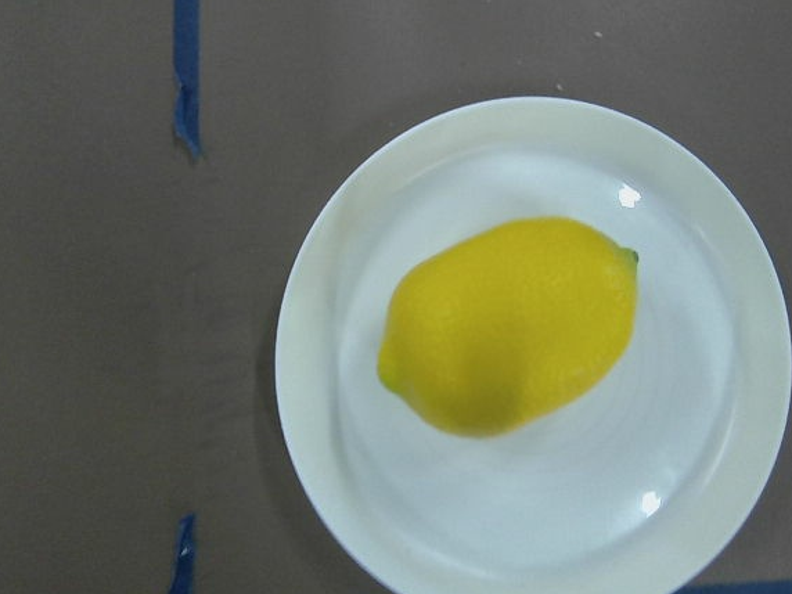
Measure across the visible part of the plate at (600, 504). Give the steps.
Real size ≈ 18.9 cm
Opposite edges: (276, 352), (789, 352)
Size in the image = 789 - 276 = 513 px
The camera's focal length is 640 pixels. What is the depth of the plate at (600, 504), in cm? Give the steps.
Depth = focal length · real size / size in the image = 640 · 18.9 / 513 = 23.6 cm
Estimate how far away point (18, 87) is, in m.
0.24
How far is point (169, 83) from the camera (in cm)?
24.8
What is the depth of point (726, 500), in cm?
23.5
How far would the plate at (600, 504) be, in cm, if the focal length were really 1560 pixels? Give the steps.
Depth = focal length · real size / size in the image = 1560 · 18.9 / 513 = 57.5 cm
